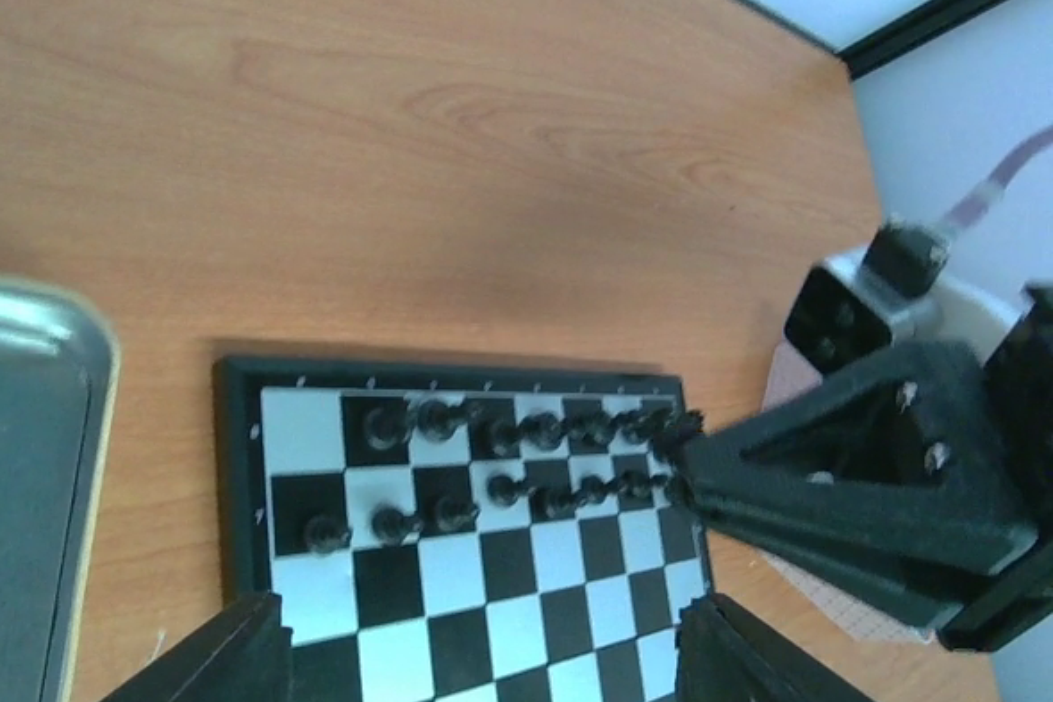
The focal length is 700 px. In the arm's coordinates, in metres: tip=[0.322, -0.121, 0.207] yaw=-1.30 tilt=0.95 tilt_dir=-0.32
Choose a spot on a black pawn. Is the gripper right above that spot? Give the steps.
Black pawn: pixel (325, 533)
Where the gripper would land: (148, 617)
Offset right in the picture ≈ 0.053 m
Offset up in the picture ≈ 0.031 m
Picture right, in the arm's axes = (cos(yaw), sin(yaw)) = (cos(-1.30), sin(-1.30)) = (0.267, -0.964)
Picture up, in the arm's axes = (-sin(yaw), cos(yaw)) = (0.964, 0.267)
Move = offset right × picture right + offset up × picture up = 0.053 × (0.267, -0.964) + 0.031 × (0.964, 0.267) = (0.044, -0.043) m
Target = tip + move = (0.322, -0.121) + (0.044, -0.043) = (0.366, -0.164) m
Length of the move = √(0.044² + (-0.043)²) = 0.062 m
Lined up (within 0.02 m)? 0.062 ≥ 0.02, so no
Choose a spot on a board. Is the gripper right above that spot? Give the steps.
Board: pixel (484, 667)
Where the gripper would land: (148, 617)
Offset right in the picture ≈ 0.135 m
Offset up in the picture ≈ -0.021 m
Picture right, in the arm's axes = (cos(yaw), sin(yaw)) = (cos(-1.30), sin(-1.30)) = (0.267, -0.964)
Picture up, in the arm's axes = (-sin(yaw), cos(yaw)) = (0.964, 0.267)
Move = offset right × picture right + offset up × picture up = 0.135 × (0.267, -0.964) + (-0.021) × (0.964, 0.267) = (0.016, -0.136) m
Target = tip + move = (0.322, -0.121) + (0.016, -0.136) = (0.338, -0.257) m
Length of the move = √(0.016² + (-0.136)²) = 0.137 m
Lined up (within 0.02 m)? 0.137 ≥ 0.02, so no
